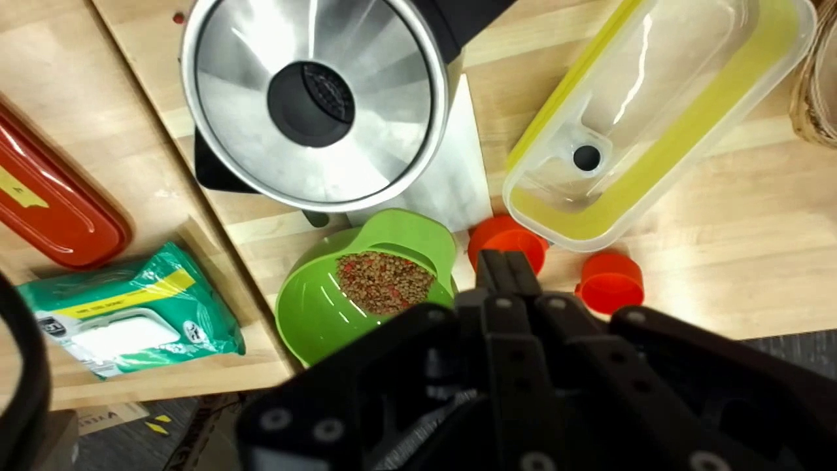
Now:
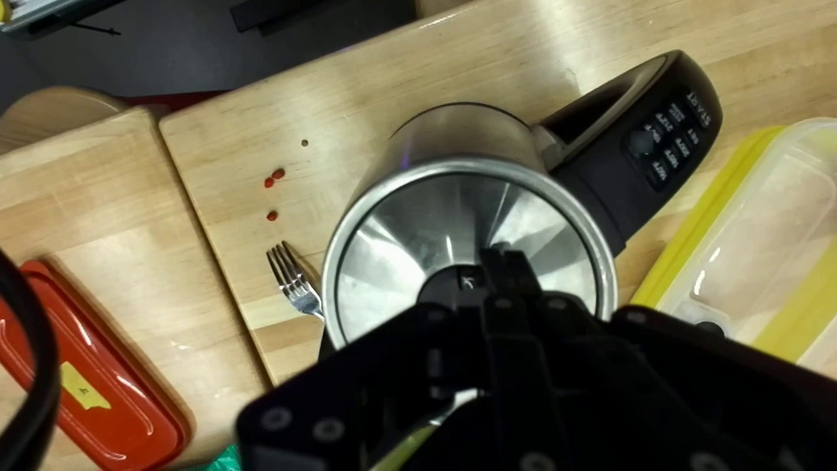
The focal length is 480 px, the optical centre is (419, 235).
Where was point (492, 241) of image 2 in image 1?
[333, 40]
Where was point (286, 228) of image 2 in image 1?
hidden
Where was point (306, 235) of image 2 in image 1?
hidden
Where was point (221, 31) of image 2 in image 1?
out of view
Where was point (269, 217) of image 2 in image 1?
[176, 19]
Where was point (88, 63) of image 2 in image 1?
out of view
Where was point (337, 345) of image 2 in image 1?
[205, 134]
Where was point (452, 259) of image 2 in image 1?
[296, 55]
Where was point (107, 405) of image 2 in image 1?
[45, 205]
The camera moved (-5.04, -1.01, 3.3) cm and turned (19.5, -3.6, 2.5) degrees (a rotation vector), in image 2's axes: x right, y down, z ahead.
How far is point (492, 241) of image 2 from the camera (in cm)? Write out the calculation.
Same point in image 1: (333, 40)
Lens distortion: small
Corrected for the turn = (333, 40) rotated by (-19.5, 3.6, -2.5) degrees = (365, 217)
Shift in x = 365 - 492 = -127 px
Pixels from centre = 365 - 419 = -54 px
Depth = (focal length × move right - pixels from centre × move ahead) / shift = (480 × (-5.04) - (-54) × 3.3) / (-127) = (-2419.2 - (-178.2)) / (-127) = -2241 / (-127) = 17.6 cm
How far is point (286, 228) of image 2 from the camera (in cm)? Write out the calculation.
Same point in image 1: hidden, so can't triangulate
Estimated depth ≈ 42.0 cm
